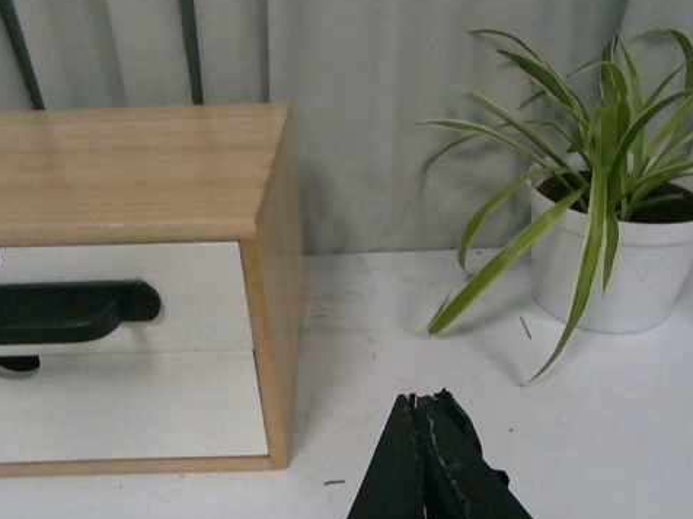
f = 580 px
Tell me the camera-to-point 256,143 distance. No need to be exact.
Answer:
around 0.45 meters
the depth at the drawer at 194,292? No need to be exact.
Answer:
around 0.35 meters
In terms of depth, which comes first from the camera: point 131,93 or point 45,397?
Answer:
point 45,397
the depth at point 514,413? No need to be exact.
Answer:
around 0.48 meters
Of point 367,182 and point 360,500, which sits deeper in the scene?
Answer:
point 367,182
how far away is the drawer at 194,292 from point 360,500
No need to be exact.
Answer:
around 0.29 meters
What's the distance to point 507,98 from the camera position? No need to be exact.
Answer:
around 0.61 meters
